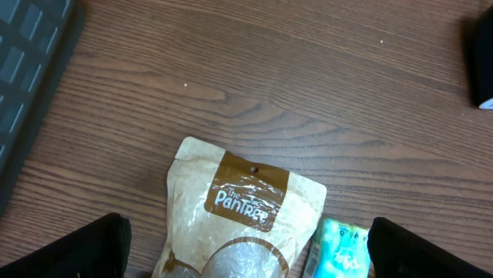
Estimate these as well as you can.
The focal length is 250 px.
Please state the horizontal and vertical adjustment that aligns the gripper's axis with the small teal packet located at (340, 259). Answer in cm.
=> It's 8.6 centimetres right and 12.8 centimetres down in the gripper's frame.
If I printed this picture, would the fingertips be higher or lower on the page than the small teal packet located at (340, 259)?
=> The fingertips are higher in the picture.
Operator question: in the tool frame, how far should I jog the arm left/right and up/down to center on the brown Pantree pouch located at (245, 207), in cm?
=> It's 0.1 centimetres left and 8.4 centimetres down.
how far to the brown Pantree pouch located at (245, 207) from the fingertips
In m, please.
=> Distance is 0.137 metres.
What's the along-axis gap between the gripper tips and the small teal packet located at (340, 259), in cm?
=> Something like 8.7 centimetres.
